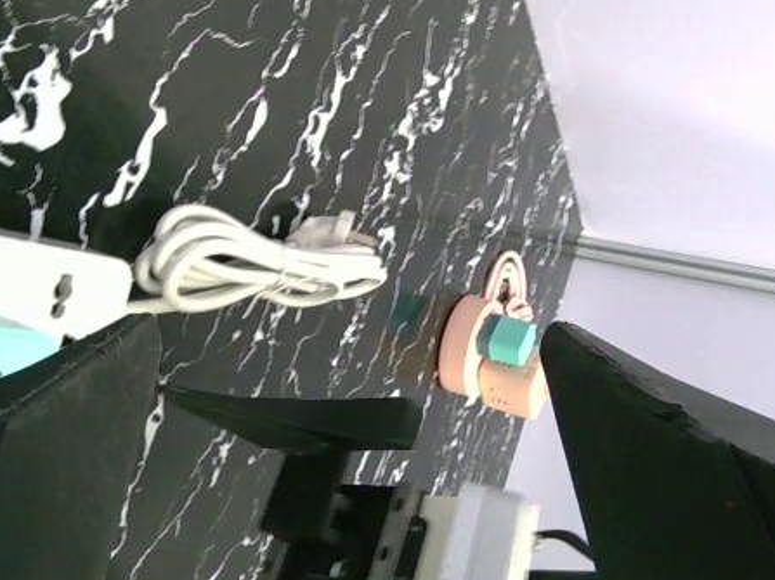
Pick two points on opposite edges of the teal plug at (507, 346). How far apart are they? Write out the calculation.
Physical size ≈ 4.2 cm
Edges: (503, 362), (514, 320)
Size in the image = √((514 − 503)² + (362 − 320)²) = 43 px
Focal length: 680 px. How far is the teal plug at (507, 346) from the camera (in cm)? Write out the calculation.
Depth = focal length × physical size / size in the image = 680 × 4.2 / 43 = 66.4 cm
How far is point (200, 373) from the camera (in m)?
0.369
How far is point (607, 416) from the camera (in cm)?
10.9
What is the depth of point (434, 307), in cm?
62.5
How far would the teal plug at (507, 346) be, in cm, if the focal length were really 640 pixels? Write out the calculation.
Depth = focal length × physical size / size in the image = 640 × 4.2 / 43 = 62.5 cm
